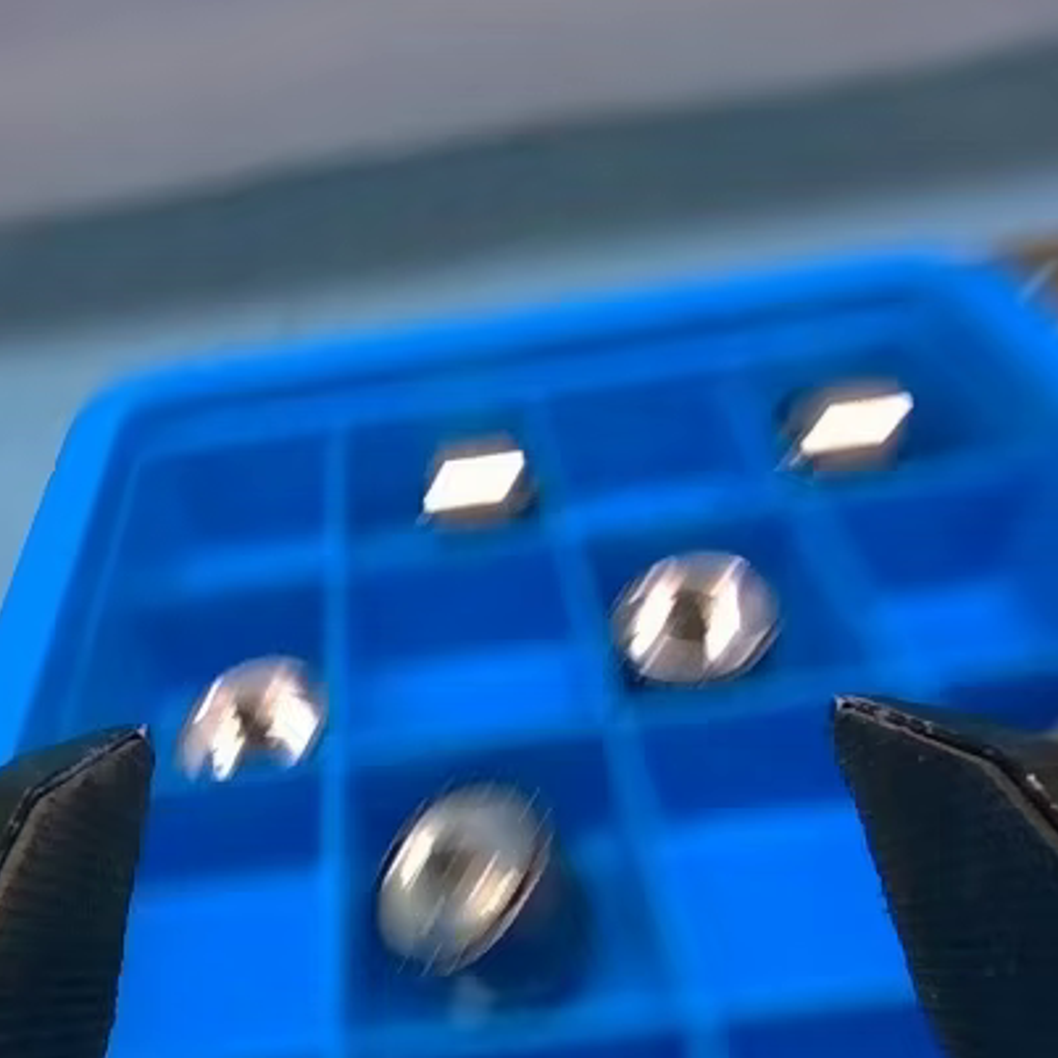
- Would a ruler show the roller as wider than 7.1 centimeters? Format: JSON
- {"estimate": false}
